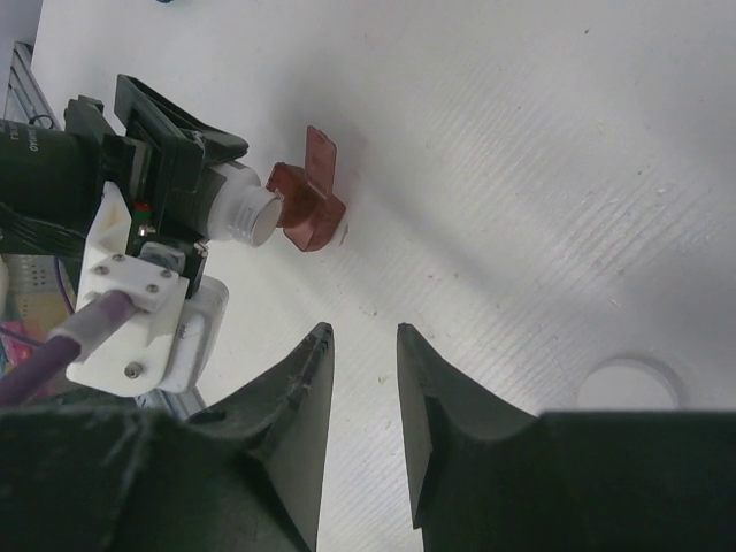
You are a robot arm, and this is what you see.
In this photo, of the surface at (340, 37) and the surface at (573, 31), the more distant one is the surface at (340, 37).
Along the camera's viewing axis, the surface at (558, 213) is 8.5 inches out.
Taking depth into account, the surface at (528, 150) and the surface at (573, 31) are 2.2 inches apart.
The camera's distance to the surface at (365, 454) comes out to 12.0 inches.
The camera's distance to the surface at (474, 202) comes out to 9.6 inches.
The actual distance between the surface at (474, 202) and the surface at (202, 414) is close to 7.8 inches.
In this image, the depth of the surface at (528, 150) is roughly 8.8 inches.
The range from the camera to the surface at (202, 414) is 2.9 inches.
